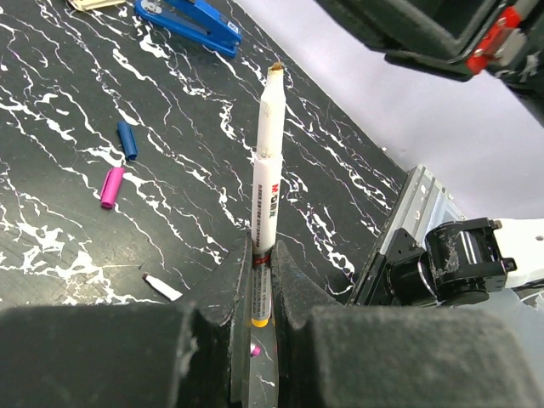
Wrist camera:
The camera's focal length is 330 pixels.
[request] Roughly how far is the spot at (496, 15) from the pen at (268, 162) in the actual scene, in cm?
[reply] 8.3 cm.
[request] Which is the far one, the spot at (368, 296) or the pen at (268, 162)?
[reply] The spot at (368, 296).
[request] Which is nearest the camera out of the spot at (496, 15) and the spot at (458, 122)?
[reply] The spot at (496, 15).
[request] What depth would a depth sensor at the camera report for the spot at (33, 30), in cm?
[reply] 36.4 cm.
